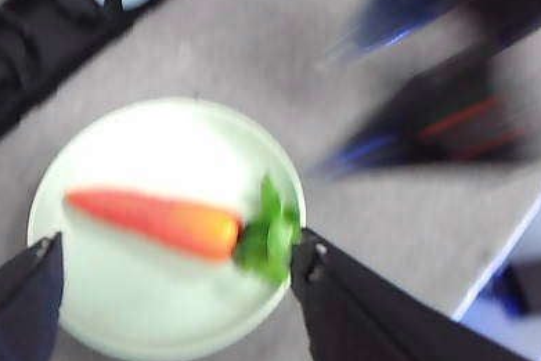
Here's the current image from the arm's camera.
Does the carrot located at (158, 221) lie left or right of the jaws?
left
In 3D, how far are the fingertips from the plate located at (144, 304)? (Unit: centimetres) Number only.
32.0
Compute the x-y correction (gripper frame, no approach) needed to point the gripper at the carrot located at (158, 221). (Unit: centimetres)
1.5 left; 14.7 down
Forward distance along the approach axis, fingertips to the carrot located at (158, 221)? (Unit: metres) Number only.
0.274
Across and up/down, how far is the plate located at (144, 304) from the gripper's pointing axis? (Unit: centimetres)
2.5 left; 19.9 down
